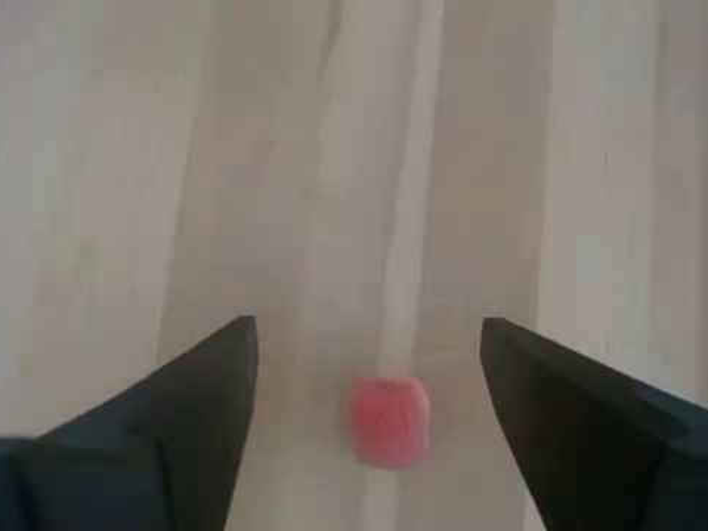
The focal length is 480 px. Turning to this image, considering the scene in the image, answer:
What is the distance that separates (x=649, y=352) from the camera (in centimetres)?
21.3

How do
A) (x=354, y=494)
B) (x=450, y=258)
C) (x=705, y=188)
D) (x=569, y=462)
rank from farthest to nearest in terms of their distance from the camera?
(x=705, y=188) > (x=450, y=258) > (x=354, y=494) > (x=569, y=462)

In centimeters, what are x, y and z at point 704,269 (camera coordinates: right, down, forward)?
(15.1, 0.2, 21.9)

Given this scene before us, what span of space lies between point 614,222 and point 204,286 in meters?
0.17

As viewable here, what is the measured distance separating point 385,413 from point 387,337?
0.106 ft

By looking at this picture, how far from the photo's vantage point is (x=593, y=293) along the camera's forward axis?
0.695ft

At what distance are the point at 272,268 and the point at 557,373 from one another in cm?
12.9

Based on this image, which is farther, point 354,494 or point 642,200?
point 642,200

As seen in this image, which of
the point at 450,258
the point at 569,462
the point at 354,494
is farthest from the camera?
the point at 450,258

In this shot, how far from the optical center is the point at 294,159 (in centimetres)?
19.4

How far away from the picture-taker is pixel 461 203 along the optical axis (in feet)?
0.68

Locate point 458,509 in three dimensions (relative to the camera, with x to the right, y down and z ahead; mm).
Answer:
(40, 95, 190)

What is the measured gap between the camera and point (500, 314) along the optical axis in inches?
8.07

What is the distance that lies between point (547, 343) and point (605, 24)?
0.665 ft

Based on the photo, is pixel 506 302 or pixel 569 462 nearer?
pixel 569 462

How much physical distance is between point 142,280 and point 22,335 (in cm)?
4.7

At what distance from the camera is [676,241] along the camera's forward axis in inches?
8.60

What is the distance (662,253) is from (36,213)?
0.851ft

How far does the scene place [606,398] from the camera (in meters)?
0.07

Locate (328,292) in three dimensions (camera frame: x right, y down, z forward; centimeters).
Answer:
(-1.1, 1.1, 19.3)

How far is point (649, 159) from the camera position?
22.1 cm

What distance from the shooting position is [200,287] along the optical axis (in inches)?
7.23
